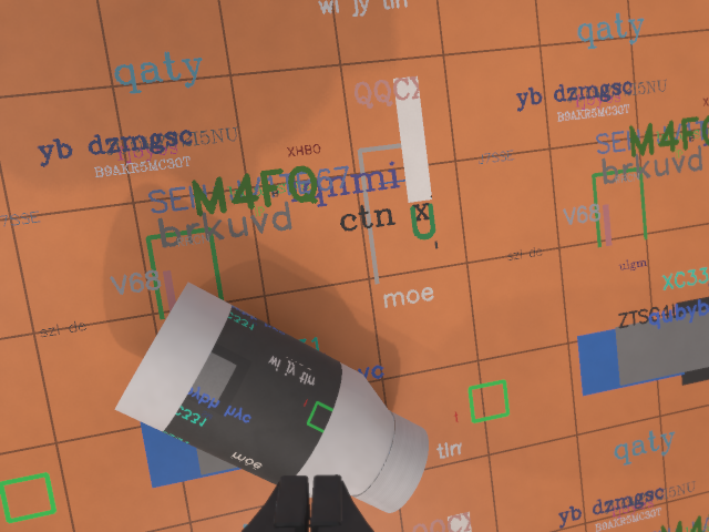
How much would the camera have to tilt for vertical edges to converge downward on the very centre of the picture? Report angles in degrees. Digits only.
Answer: 12
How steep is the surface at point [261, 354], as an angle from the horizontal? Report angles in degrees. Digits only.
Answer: 46
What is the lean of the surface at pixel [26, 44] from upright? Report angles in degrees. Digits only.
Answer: 90
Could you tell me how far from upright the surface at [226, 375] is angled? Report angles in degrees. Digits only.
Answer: 72
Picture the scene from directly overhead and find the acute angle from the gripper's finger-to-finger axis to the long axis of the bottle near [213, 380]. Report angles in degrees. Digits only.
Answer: 31
